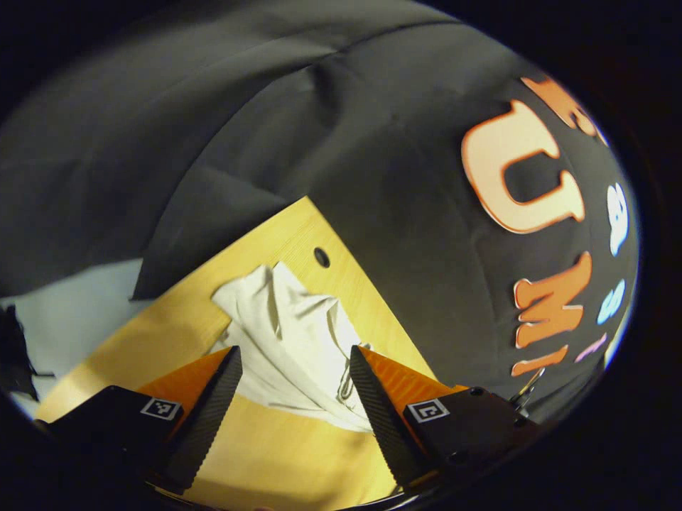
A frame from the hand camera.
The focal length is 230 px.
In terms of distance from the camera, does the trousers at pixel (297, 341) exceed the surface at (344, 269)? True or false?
False.

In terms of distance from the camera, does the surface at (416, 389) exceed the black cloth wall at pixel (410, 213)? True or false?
False.

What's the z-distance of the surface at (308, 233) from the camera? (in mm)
552

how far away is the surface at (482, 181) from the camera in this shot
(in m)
0.434

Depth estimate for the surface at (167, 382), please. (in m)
0.071

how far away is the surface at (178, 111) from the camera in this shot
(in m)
0.235

